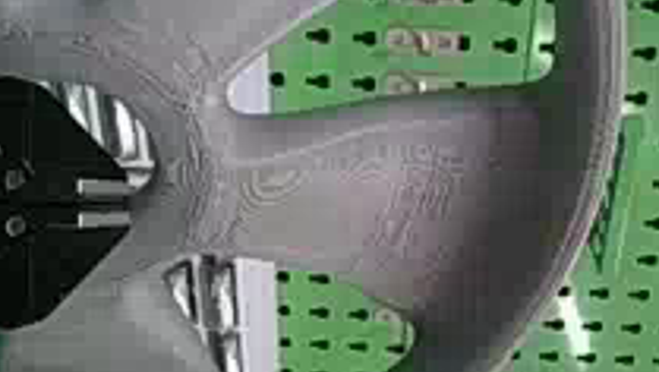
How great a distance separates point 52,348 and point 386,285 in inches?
4.25

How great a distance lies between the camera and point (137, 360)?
22.9 centimetres

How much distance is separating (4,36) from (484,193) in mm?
136

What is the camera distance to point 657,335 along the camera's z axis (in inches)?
32.50

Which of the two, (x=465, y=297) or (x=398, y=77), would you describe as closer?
(x=465, y=297)

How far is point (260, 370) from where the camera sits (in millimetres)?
797

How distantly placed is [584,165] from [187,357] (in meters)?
0.144

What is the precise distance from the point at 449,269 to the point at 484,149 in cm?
4.3

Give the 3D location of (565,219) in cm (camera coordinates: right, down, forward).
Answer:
(7.0, 1.0, 19.5)

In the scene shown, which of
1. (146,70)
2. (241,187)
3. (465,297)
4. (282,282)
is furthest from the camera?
(282,282)

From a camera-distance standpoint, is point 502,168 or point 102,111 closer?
point 502,168

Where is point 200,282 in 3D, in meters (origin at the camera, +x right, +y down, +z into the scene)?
(-0.125, 0.095, 0.683)

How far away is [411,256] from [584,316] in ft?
2.255

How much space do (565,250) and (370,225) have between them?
0.199 ft

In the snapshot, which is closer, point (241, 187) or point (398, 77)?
point (241, 187)

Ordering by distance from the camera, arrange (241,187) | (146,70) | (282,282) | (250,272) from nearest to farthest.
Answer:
(146,70) → (241,187) → (250,272) → (282,282)

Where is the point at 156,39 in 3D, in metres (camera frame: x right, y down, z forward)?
(-0.040, -0.034, 0.166)

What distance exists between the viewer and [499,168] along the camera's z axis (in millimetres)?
206

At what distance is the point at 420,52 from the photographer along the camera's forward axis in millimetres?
727

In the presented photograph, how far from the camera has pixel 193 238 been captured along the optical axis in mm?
193

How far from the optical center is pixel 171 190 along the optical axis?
0.609ft

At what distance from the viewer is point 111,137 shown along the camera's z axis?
642 mm

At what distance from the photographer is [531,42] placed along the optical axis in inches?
27.84
